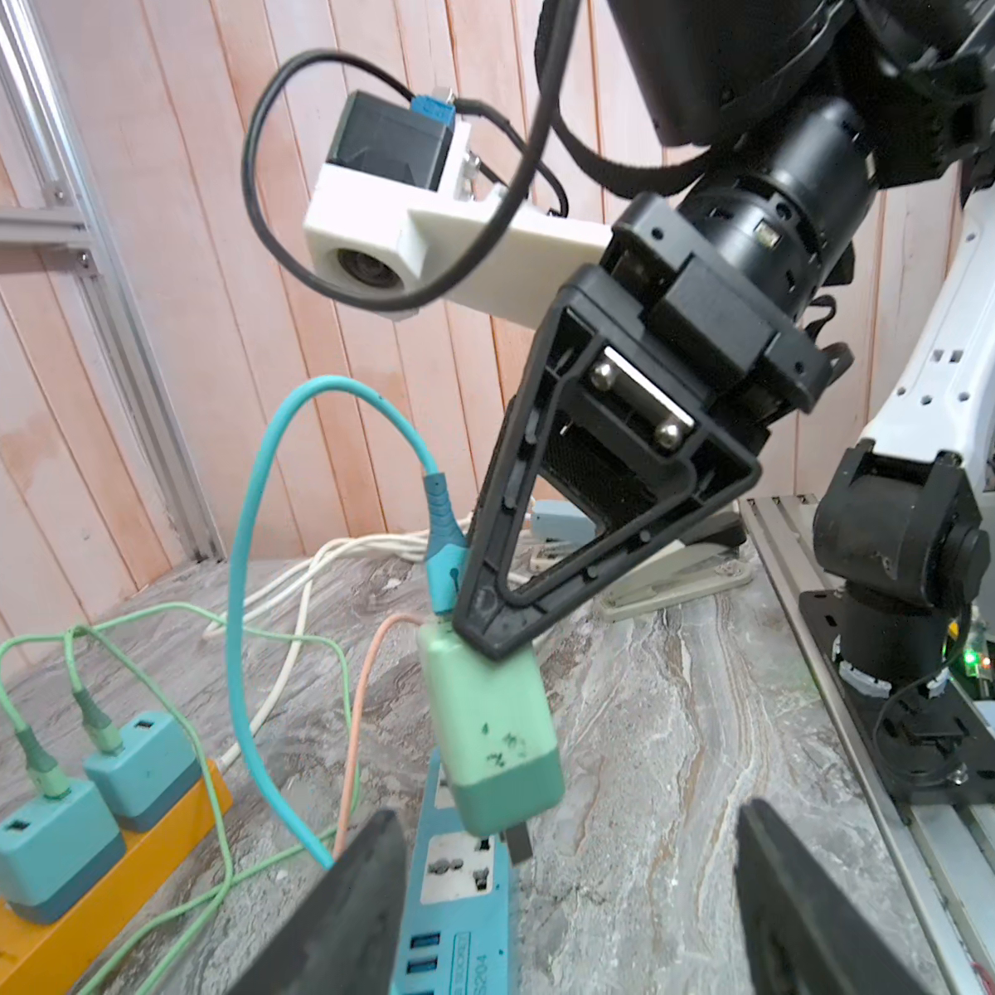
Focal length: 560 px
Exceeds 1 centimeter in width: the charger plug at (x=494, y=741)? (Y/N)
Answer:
Y
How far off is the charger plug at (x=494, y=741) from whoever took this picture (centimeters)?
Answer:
13.6 centimeters
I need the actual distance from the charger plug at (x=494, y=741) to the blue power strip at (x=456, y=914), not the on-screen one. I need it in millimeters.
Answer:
164 millimeters
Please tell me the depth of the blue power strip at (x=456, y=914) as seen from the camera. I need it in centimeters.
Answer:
24.8 centimeters
